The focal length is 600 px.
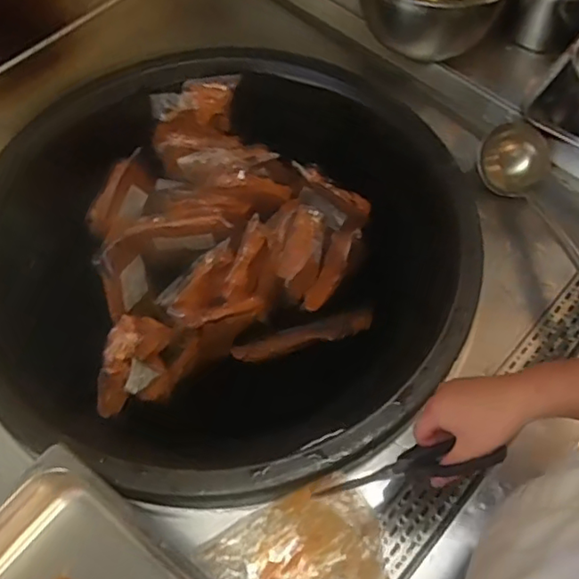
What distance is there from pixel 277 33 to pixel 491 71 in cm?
47.4

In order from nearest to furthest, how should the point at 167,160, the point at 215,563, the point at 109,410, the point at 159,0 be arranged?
the point at 215,563 → the point at 109,410 → the point at 167,160 → the point at 159,0

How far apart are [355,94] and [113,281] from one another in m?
0.512

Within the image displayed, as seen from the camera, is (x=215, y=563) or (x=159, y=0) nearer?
(x=215, y=563)

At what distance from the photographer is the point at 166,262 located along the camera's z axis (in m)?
0.986

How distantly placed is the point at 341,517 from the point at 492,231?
511 mm

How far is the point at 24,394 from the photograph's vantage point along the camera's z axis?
80.0 cm

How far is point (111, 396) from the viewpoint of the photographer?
0.820 meters

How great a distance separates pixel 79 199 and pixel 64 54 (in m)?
0.383

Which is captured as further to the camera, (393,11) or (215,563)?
(393,11)

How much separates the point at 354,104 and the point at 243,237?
0.343 meters

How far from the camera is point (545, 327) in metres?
0.865

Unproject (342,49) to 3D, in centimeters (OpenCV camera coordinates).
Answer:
(10.7, -47.5, 118.1)

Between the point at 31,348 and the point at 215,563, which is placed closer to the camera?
the point at 215,563

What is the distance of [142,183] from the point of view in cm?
102.9

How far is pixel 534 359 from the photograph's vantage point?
2.753 feet

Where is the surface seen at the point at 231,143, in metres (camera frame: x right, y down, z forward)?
(-0.096, -0.244, 1.012)

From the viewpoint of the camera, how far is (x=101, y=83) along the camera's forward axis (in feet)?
3.454

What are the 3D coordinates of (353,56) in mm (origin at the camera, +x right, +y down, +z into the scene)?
(120, -434, 1110)

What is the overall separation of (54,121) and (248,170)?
0.348 m

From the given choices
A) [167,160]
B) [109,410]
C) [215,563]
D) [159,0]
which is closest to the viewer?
[215,563]

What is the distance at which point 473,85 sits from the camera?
1.047 m

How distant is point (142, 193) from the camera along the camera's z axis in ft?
3.259
